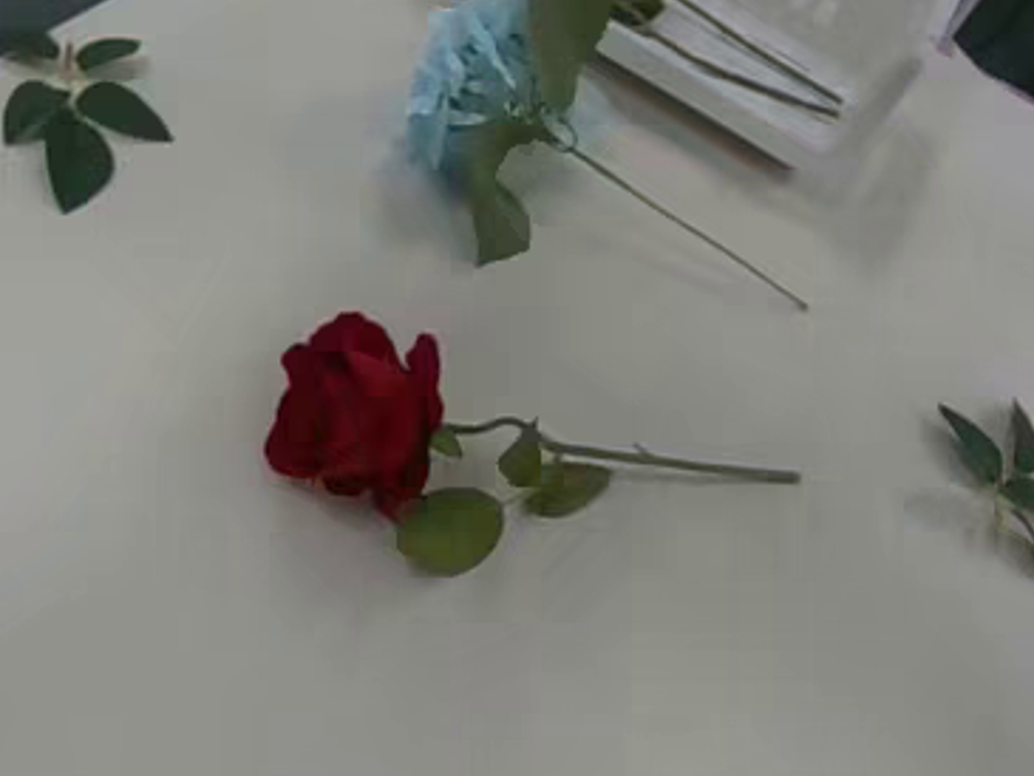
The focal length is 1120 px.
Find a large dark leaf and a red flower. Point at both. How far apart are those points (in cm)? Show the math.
Large dark leaf: pixel (77, 165), depth ≈ 61.4 cm
Red flower: pixel (347, 409), depth ≈ 48.9 cm
Difference across the image ≈ 21.6 cm
Depth difference = 61.4 - 48.9 = 12.5 cm
Distance = √(difference across the image² + depth difference²) = √(21.6² + 12.5²) = 25.0 cm
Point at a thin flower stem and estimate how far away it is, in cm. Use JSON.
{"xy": [601, 171], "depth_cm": 76.8}
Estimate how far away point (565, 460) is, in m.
0.596
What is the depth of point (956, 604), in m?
0.623
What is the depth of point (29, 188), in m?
0.601
